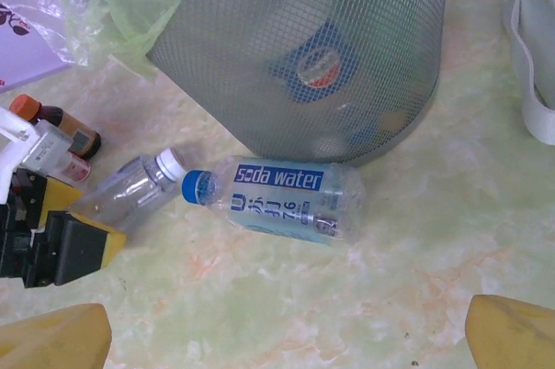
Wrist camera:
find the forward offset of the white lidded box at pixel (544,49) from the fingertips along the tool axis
about 189 millimetres
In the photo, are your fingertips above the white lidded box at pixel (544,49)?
no
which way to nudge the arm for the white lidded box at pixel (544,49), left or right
right
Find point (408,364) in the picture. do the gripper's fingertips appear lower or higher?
higher
